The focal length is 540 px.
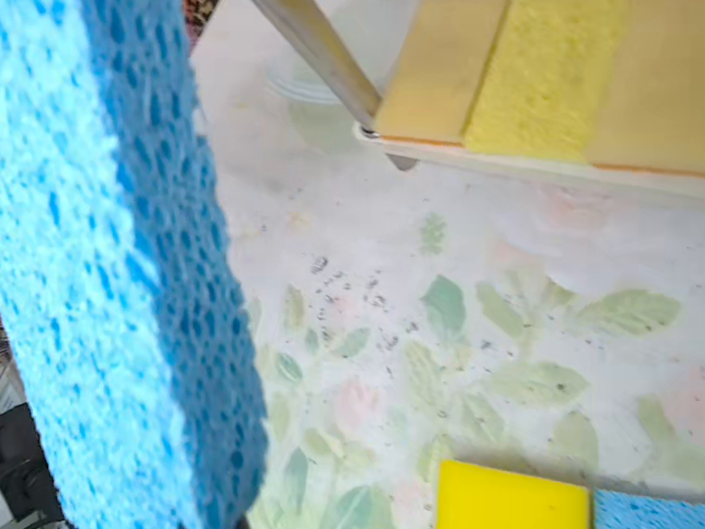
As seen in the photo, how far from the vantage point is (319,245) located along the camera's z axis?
1.739 feet

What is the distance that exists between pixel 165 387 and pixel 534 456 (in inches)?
14.79

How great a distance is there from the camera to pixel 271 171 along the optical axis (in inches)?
23.05

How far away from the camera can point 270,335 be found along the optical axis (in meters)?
0.52

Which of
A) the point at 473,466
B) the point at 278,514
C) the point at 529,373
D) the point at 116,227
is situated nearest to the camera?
the point at 116,227

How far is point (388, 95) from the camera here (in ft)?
1.43

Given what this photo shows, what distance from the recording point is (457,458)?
16.77 inches

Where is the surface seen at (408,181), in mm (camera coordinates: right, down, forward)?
(44, -70, 510)

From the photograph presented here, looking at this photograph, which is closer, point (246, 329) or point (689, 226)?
point (246, 329)

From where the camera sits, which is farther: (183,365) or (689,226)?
(689,226)

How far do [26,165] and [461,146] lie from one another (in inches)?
14.55

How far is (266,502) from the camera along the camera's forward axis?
0.47 m

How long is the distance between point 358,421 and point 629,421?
17.9 cm

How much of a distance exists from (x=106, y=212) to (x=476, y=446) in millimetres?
393

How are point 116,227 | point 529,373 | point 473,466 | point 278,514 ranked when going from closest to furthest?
point 116,227 < point 473,466 < point 529,373 < point 278,514

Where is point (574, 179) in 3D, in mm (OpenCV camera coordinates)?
(134, -53, 390)

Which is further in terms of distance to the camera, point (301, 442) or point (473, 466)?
point (301, 442)

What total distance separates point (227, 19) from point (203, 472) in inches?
28.84

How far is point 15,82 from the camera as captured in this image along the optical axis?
0.07 meters

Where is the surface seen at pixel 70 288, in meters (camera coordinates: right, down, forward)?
(-0.047, 0.004, 0.082)

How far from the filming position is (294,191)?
56.4 centimetres

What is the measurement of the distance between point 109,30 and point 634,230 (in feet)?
1.38

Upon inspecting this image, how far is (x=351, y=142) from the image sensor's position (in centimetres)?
55.1
